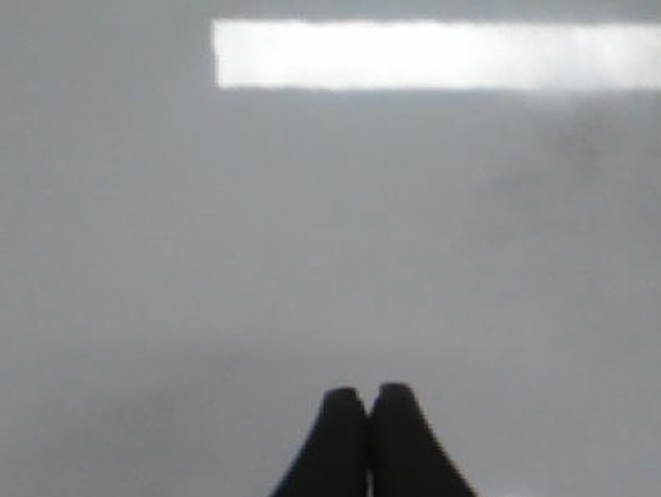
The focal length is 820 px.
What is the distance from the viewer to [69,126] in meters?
0.269

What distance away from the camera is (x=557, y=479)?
24.6 cm

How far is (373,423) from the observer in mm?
102

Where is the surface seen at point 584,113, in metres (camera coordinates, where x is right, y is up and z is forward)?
(0.084, 0.045, 0.267)

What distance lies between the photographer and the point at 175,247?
10.33 inches

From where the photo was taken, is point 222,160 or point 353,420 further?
point 222,160

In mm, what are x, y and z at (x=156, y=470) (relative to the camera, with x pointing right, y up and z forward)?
(-52, -66, 251)

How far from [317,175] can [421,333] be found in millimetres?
60

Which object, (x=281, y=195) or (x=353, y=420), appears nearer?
(x=353, y=420)

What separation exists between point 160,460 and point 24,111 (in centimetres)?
11.9

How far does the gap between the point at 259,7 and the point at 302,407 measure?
0.131 metres

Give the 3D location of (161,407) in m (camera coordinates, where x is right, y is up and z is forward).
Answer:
(-0.051, -0.048, 0.255)

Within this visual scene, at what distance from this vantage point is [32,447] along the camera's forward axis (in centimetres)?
25.3

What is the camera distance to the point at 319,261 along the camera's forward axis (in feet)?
0.854

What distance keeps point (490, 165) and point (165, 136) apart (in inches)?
4.18

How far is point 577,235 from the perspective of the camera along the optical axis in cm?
25.9

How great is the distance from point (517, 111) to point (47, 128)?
0.153 metres

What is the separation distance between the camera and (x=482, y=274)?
0.259 meters

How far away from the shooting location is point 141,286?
0.261 m

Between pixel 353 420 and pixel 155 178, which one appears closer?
pixel 353 420

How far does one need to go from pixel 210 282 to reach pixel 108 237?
0.117 feet
